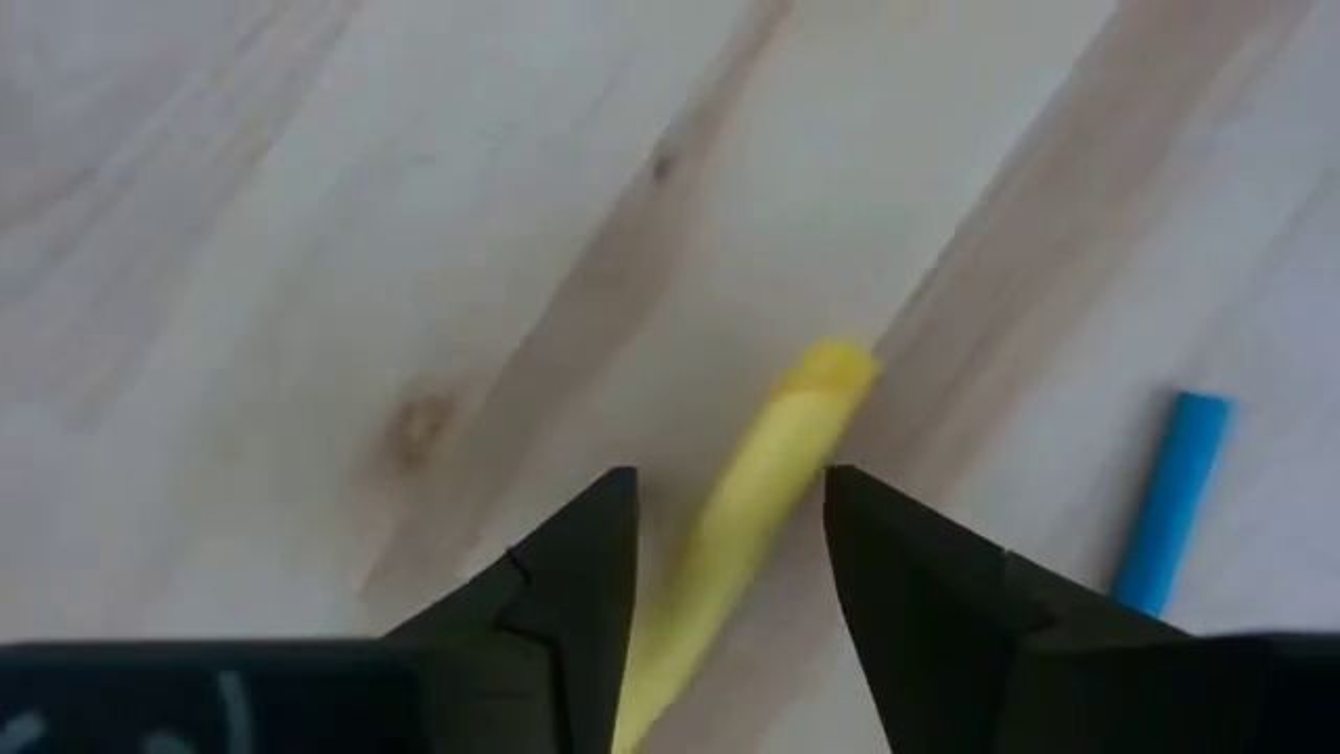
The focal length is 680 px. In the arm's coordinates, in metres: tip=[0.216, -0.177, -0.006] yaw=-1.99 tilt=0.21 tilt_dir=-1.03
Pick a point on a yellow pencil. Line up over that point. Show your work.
Yellow pencil: pixel (758, 503)
Spot straight below the gripper: (736, 497)
Offset right in the picture ≈ 0.004 m
Offset up in the picture ≈ -0.001 m
Picture right, in the arm's axes = (cos(yaw), sin(yaw)) = (cos(-1.99), sin(-1.99)) = (-0.407, -0.913)
Picture up, in the arm's axes = (-sin(yaw), cos(yaw)) = (0.913, -0.407)
Move = offset right · picture right + offset up · picture up = 0.004 · (-0.407, -0.913) + (-0.001) · (0.913, -0.407) = (-0.003, -0.003) m
New position = tip + move = (0.216, -0.177) + (-0.003, -0.003) = (0.213, -0.180) m
Distance to move = √((-0.003)² + (-0.003)²) = 0.004 m
Already lined up (within 0.02 m)? 0.004 < 0.02, so yes
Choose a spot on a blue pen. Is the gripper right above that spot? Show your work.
Blue pen: pixel (1171, 499)
Spot straight below the gripper: (736, 497)
Offset right in the picture ≈ 0.082 m
Offset up in the picture ≈ -0.005 m
Picture right, in the arm's axes = (cos(yaw), sin(yaw)) = (cos(-1.99), sin(-1.99)) = (-0.407, -0.913)
Picture up, in the arm's axes = (-sin(yaw), cos(yaw)) = (0.913, -0.407)
Move = offset right · picture right + offset up · picture up = 0.082 · (-0.407, -0.913) + (-0.005) · (0.913, -0.407) = (-0.038, -0.073) m
New position = tip + move = (0.216, -0.177) + (-0.038, -0.073) = (0.178, -0.250) m
Distance to move = √((-0.038)² + (-0.073)²) = 0.082 m
Lined up (within 0.02 m)? 0.082 ≥ 0.02, so no
